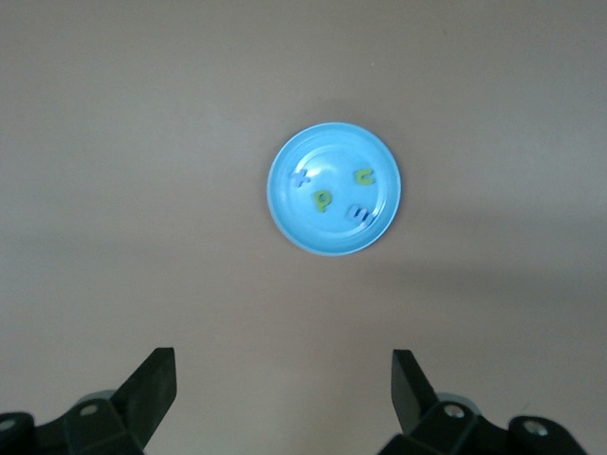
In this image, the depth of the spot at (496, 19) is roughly 52 centimetres.
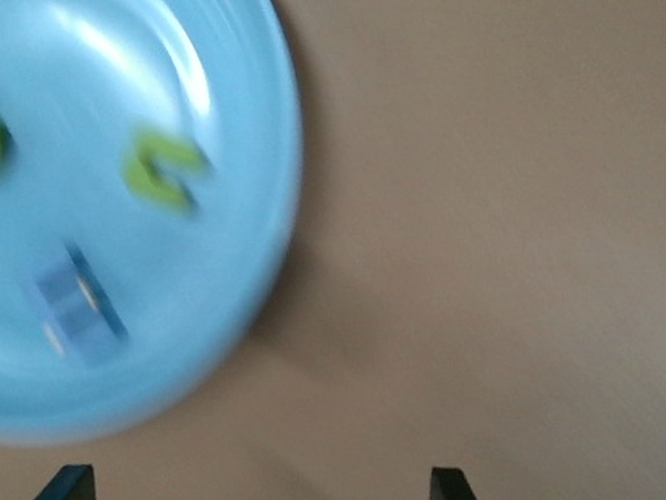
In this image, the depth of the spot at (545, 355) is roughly 22 centimetres.
